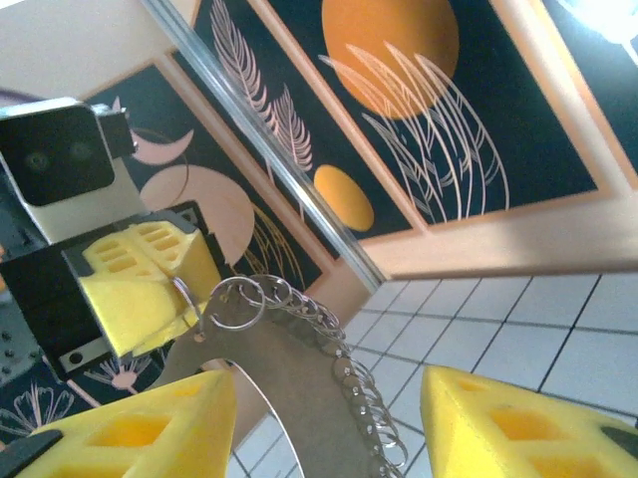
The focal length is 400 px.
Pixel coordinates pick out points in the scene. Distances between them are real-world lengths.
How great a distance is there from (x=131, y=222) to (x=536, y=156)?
50.2 cm

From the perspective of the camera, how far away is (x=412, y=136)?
0.635 meters

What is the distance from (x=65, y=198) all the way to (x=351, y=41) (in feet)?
1.717

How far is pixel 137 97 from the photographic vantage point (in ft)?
2.703

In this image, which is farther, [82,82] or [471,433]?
[82,82]

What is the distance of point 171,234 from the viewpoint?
177mm

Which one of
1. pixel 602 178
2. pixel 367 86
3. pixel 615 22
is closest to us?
pixel 615 22

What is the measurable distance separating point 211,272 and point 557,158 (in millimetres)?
490

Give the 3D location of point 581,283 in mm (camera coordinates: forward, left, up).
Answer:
(534, -360, -55)

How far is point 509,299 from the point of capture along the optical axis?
0.605 metres

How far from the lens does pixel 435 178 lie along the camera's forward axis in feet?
2.163

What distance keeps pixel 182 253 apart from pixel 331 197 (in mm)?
782

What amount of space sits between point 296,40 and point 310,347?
63.9 centimetres

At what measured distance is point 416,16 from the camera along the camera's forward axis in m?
0.497

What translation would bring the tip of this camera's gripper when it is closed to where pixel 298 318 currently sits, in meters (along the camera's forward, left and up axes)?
(0.070, 0.010, 0.003)

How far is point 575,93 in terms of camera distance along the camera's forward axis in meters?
0.430

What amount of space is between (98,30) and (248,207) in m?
0.473

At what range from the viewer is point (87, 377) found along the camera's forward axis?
2.387ft

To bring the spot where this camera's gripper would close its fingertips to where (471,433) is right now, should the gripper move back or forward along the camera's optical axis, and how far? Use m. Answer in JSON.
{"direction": "back", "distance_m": 0.029}

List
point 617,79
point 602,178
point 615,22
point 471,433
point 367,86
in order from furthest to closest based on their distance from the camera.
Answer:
1. point 367,86
2. point 602,178
3. point 617,79
4. point 615,22
5. point 471,433

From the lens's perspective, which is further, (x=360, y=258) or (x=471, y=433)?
(x=360, y=258)

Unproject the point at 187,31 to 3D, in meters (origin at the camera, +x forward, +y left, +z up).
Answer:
(0.857, 0.287, 0.465)

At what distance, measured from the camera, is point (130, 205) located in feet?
0.721

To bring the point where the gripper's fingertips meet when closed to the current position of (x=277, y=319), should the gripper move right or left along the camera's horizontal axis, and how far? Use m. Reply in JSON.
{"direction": "left", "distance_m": 0.019}

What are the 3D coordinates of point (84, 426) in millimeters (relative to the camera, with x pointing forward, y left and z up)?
(65, 39, -31)

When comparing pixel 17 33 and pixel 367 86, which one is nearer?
pixel 367 86

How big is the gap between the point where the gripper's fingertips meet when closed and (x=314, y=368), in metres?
0.070
